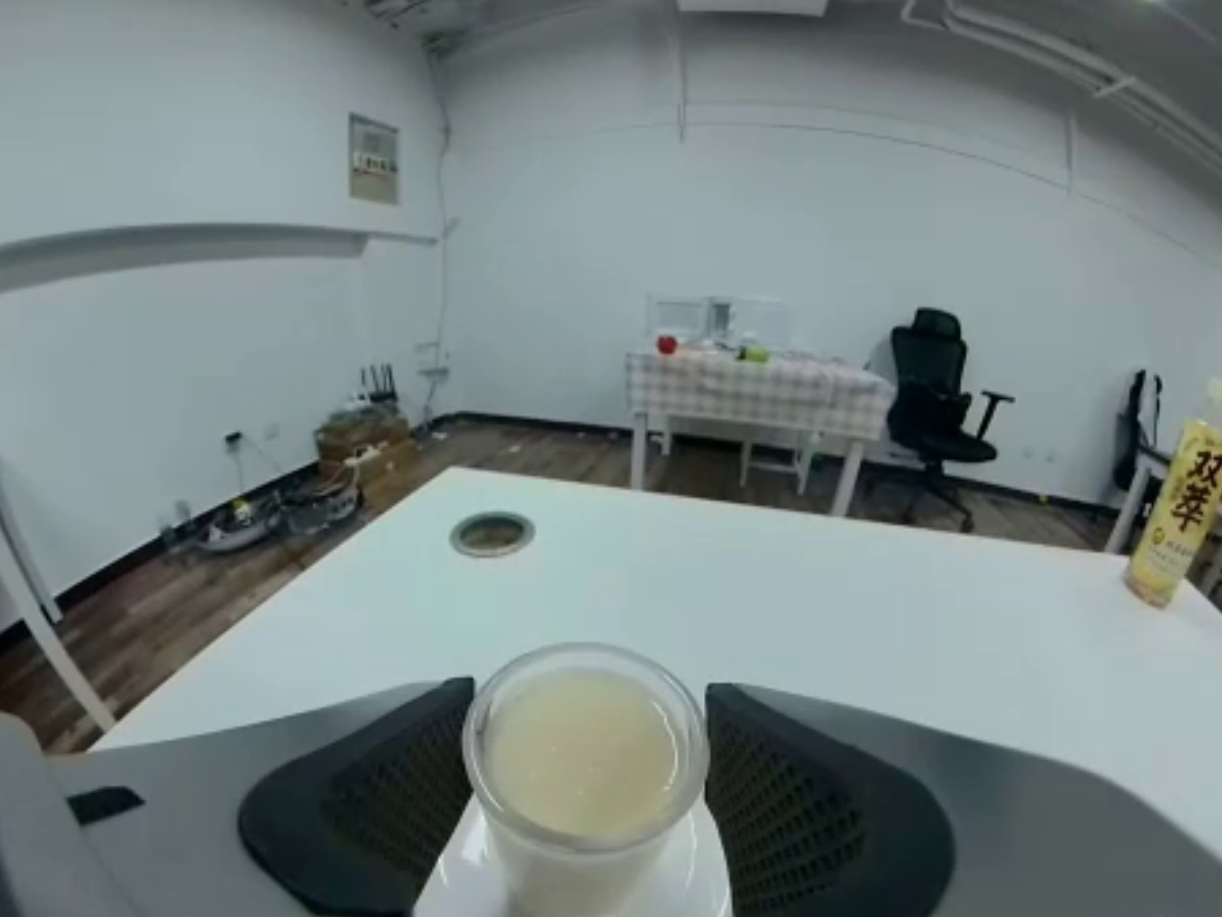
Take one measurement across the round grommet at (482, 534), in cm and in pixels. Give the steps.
Physical span ≈ 6.2 cm
Endpoints: (450, 534), (532, 534)
Span in the image = 532 - 450 = 82 px
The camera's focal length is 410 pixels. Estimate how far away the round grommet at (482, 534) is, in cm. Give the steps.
Depth = focal length × physical span / span in the image = 410 × 6.2 / 82 = 31.0 cm
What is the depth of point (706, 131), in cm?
185.5
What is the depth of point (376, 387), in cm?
236.2
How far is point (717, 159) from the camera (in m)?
1.907
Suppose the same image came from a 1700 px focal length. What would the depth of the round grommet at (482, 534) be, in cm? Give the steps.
Depth = focal length × physical span / span in the image = 1700 × 6.2 / 82 = 128.5 cm
